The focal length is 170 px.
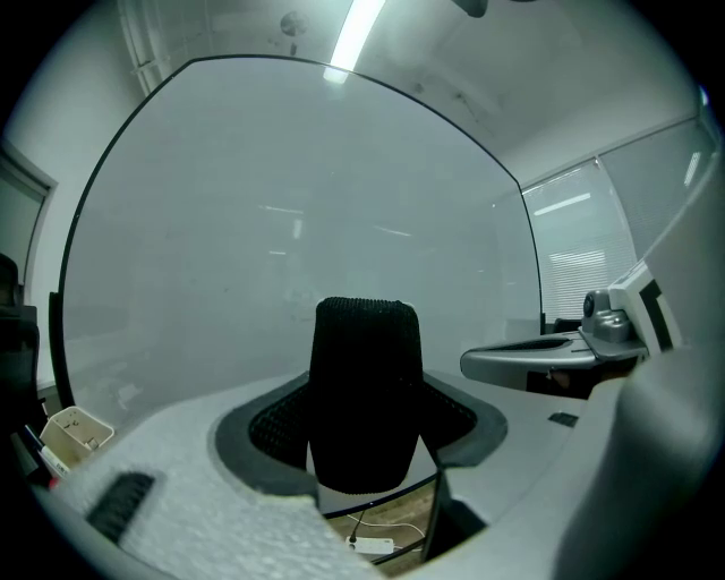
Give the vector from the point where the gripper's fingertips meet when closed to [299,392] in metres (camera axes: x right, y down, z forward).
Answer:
(-0.042, 0.001, -0.031)

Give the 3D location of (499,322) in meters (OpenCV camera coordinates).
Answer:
(0.283, 0.069, 0.300)

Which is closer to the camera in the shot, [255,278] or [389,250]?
[255,278]

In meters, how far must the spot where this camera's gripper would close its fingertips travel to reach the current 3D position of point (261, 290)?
0.125

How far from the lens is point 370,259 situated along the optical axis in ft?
0.647

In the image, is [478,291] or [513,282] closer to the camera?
[478,291]

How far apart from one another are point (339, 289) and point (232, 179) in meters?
0.179

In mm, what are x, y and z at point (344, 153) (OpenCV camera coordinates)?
(-25, -186, 197)

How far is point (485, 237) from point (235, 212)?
1.385ft

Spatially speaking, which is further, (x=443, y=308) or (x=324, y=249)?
(x=443, y=308)

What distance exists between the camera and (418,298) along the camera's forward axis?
8.60 inches

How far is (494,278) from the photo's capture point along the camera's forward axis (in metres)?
0.303

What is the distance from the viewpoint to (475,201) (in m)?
0.307

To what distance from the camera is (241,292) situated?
145 mm

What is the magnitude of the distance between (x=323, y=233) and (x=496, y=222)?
0.412 meters

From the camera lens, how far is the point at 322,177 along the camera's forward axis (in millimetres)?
183

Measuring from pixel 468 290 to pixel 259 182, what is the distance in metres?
0.335

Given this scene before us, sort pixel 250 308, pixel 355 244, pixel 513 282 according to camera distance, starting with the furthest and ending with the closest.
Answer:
pixel 513 282 > pixel 355 244 > pixel 250 308

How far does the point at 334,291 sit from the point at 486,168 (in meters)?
0.557

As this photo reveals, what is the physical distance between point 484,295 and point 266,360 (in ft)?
1.155

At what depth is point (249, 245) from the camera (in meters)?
0.150

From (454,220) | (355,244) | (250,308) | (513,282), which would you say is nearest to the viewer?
(250,308)

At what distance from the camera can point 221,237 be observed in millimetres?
142

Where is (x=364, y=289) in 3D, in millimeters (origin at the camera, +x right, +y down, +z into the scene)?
(1, 0, 191)

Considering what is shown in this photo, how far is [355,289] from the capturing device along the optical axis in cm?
18.7

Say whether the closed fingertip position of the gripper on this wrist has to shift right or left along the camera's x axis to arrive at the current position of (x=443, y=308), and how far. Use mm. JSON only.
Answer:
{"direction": "right", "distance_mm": 109}

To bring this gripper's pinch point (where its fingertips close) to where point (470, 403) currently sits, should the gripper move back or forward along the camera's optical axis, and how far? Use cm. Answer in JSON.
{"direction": "back", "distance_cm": 5.2}
